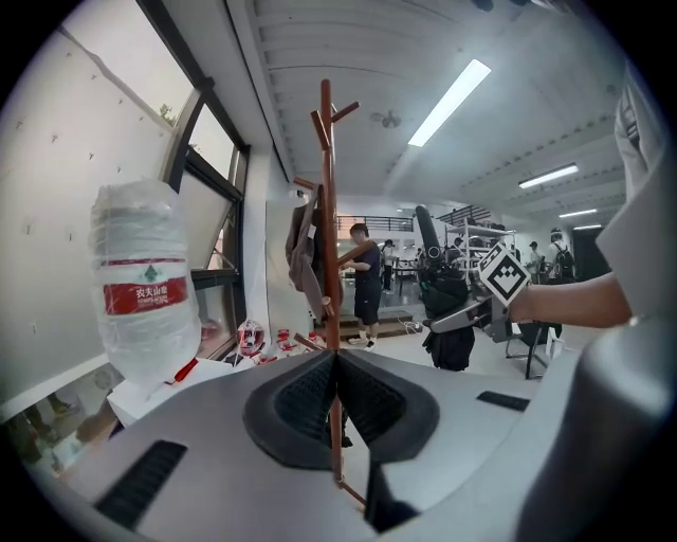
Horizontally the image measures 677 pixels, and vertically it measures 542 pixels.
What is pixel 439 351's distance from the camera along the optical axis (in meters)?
0.271

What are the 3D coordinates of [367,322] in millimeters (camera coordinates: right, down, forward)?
(407, 651, 1963)

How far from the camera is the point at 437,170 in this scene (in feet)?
7.776

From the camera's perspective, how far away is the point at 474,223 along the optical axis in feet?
8.577

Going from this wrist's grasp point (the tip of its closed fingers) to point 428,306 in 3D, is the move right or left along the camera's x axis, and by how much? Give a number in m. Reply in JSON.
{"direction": "right", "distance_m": 0.171}

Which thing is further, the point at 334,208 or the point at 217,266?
the point at 217,266

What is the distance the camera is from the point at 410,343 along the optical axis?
2010 mm

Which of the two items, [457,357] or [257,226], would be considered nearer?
[457,357]

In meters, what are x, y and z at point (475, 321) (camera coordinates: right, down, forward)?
(0.253, 0.090, 0.227)

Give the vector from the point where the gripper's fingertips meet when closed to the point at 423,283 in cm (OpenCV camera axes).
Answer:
(16.3, -3.1, 17.7)

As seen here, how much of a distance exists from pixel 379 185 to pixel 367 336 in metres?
2.972

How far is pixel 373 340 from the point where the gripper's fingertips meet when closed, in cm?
226.0

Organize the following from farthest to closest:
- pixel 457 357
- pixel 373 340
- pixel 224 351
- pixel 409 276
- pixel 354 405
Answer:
pixel 409 276 > pixel 373 340 > pixel 224 351 > pixel 457 357 > pixel 354 405

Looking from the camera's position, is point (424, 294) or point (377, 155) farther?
point (377, 155)

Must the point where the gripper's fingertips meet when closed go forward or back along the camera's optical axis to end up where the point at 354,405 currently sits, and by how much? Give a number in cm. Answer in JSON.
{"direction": "back", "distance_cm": 2.7}

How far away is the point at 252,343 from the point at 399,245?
11.961 feet

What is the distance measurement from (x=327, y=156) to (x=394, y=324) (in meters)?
2.666

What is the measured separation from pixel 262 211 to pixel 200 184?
638 millimetres

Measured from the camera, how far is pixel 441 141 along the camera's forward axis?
1630 mm

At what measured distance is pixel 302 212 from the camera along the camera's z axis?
0.341m

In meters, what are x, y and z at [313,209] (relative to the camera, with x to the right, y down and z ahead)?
(-0.047, -0.134, 0.327)

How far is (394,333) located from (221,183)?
281.1cm

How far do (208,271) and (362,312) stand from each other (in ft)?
5.546

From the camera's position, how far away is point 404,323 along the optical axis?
2517mm

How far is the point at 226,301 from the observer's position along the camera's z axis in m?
1.429

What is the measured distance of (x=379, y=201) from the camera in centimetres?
380.7

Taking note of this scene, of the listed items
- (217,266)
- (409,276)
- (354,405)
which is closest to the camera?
(354,405)
